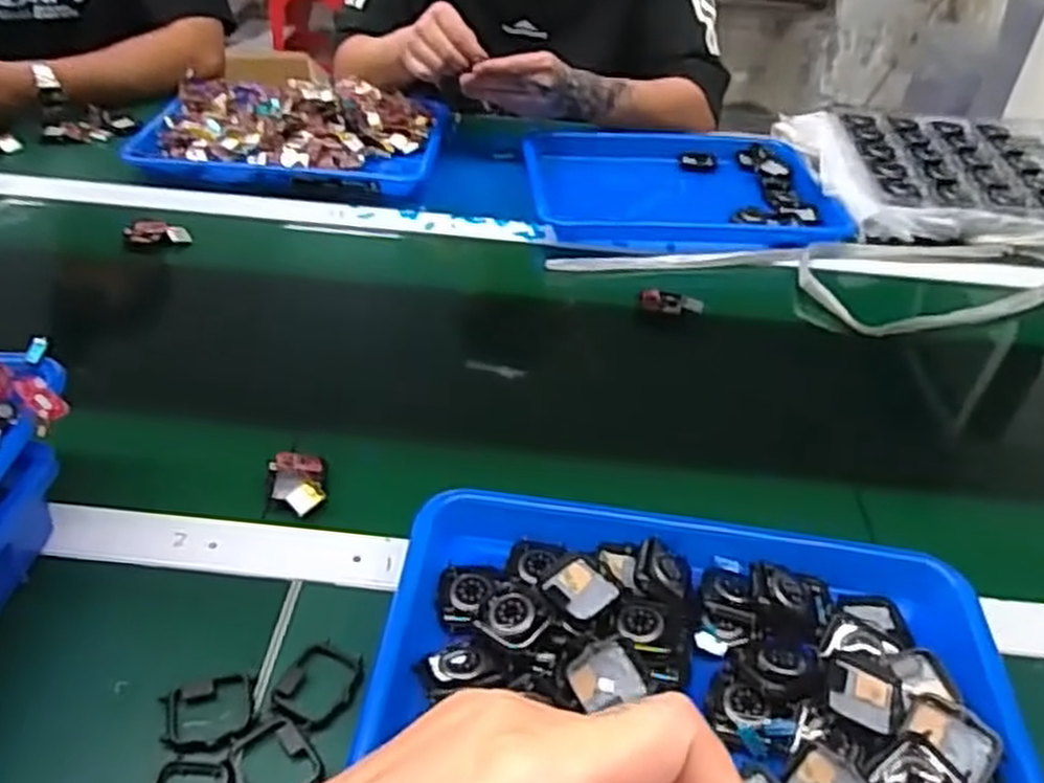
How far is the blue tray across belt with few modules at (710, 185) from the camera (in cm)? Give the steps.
Opposite edges: (533, 208), (845, 208)
Actual size: about 33.9 cm
Size in pixels = 845 - 533 = 312 px
Focal length: about 840 px
Depth = focal length * actual size / size in pixels = 840 * 33.9 / 312 = 91.3 cm
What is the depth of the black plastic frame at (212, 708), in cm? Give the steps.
Opposite edges: (159, 701), (254, 701)
Actual size: about 4.9 cm
Size in pixels = 254 - 159 = 95 px
Depth = focal length * actual size / size in pixels = 840 * 4.9 / 95 = 43.3 cm
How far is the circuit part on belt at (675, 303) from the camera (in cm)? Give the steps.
Opposite edges: (637, 298), (703, 309)
Actual size: about 6.0 cm
Size in pixels = sqrt((703 - 637)^2 + (309 - 298)^2) = 67 px
Depth = focal length * actual size / size in pixels = 840 * 6.0 / 67 = 75.2 cm
